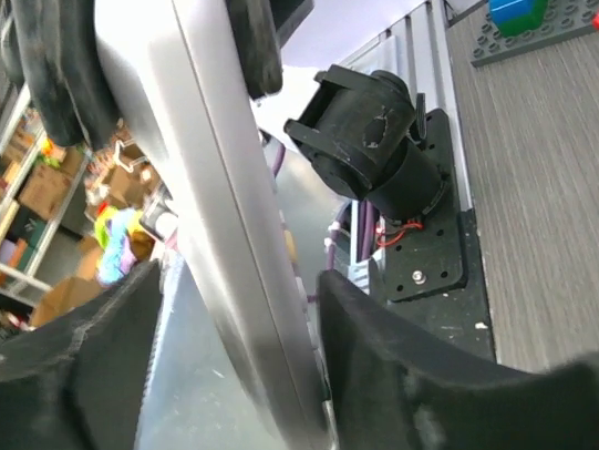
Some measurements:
- How distant is the point at (536, 53) from the point at (173, 305), in mm?
- 546mm
- which of the point at (393, 285) and the point at (173, 305) does the camera see from farther away
- The point at (173, 305)
- What's the spatial distance between the point at (91, 438) and the point at (313, 156), in mm?
- 308mm
